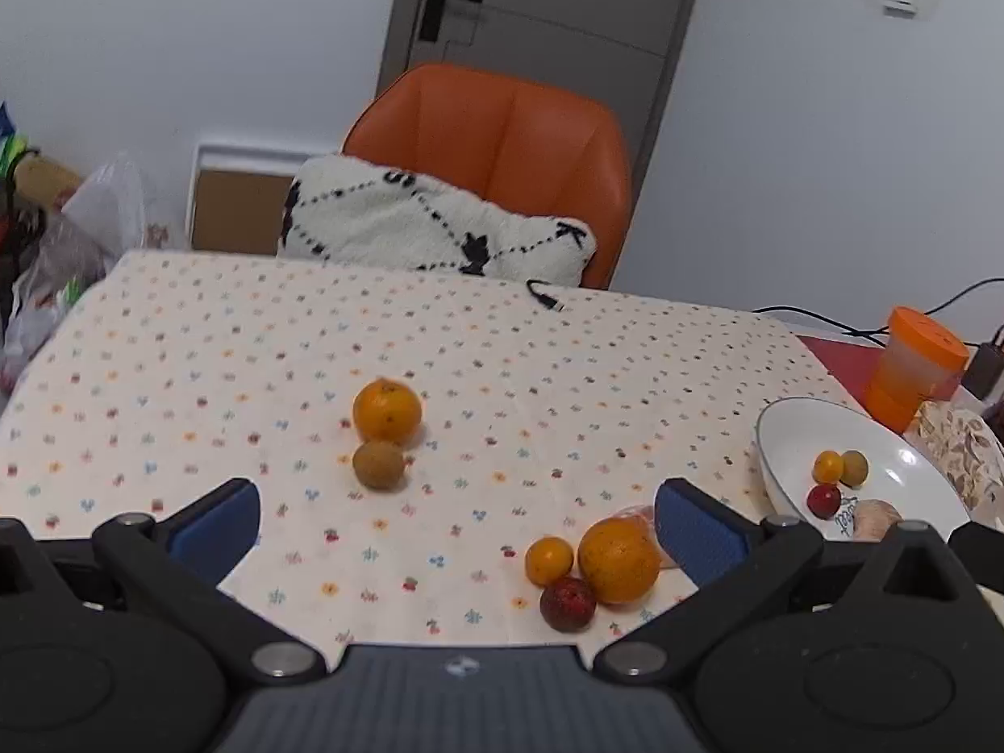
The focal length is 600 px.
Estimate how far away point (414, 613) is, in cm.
23.7
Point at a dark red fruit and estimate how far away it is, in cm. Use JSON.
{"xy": [567, 605], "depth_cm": 23.6}
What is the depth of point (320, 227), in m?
0.818
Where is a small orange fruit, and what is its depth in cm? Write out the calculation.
Location: (548, 557)
Edges: (525, 572), (571, 546)
Apparent size = √((571 - 525)² + (572 - 546)²) = 53 px
Real size ≈ 2.4 cm
Distance from the camera = focal length · real size / apparent size = 600 · 2.4 / 53 = 27.2 cm
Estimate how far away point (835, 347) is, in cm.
61.0
